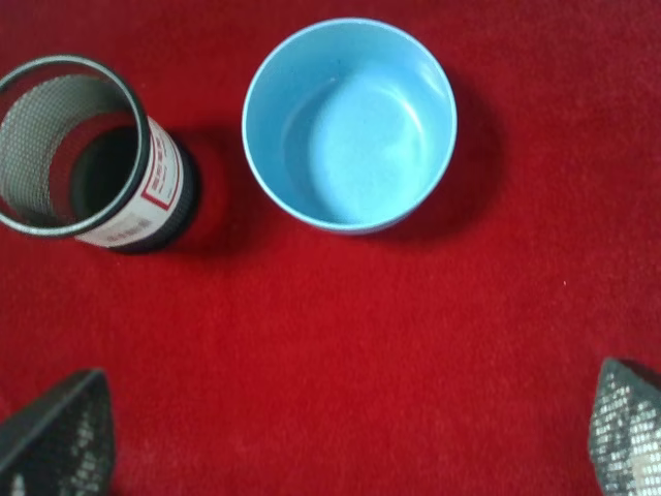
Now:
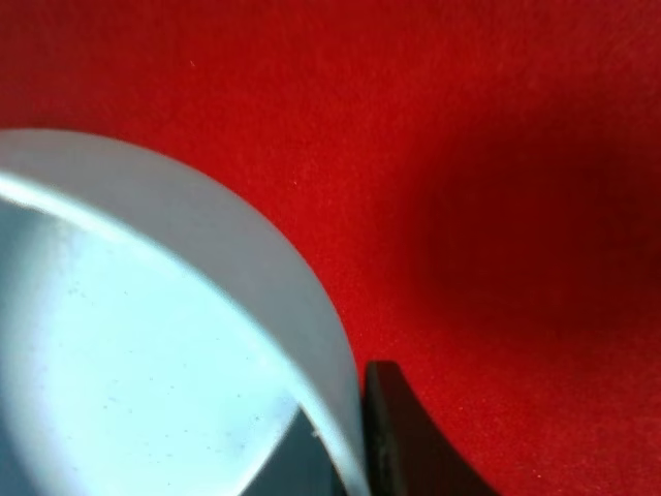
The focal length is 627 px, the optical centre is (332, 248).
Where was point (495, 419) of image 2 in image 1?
[560, 363]
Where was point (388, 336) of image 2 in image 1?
[469, 284]
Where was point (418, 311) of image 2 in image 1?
[494, 264]
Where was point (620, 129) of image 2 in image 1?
[647, 129]
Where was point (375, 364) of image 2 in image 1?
on the gripper
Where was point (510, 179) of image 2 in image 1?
[566, 162]
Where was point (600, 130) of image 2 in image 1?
[632, 129]
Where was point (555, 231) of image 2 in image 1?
[603, 204]
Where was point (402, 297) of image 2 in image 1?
[480, 252]
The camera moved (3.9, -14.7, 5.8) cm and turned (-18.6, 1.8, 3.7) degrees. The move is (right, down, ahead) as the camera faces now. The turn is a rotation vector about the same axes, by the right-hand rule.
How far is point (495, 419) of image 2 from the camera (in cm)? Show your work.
Match in image 1: (560, 363)
Lens distortion: small
With the camera's turn undone = (560, 363) rotated by (18.6, -1.8, -3.7) degrees = (538, 143)
Disparity in y = 143 - 419 = -276 px
Pixels from centre = 143 - 248 = -105 px
Depth = (focal length * move down - pixels from centre * move ahead) / disparity = (627 * (-14.7) - (-105) * 5.8) / (-276) = (-9216.9 - (-609)) / (-276) = -8607.9 / (-276) = 31.2 cm
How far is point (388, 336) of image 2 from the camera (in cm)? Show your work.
Match in image 1: (469, 284)
Lens distortion: small
With the camera's turn undone = (469, 284) rotated by (18.6, -1.8, -3.7) degrees = (448, 68)
Disparity in y = 68 - 336 = -268 px
Pixels from centre = 68 - 248 = -180 px
Depth = (focal length * move down - pixels from centre * move ahead) / disparity = (627 * (-14.7) - (-180) * 5.8) / (-268) = (-9216.9 - (-1044)) / (-268) = -8172.9 / (-268) = 30.5 cm
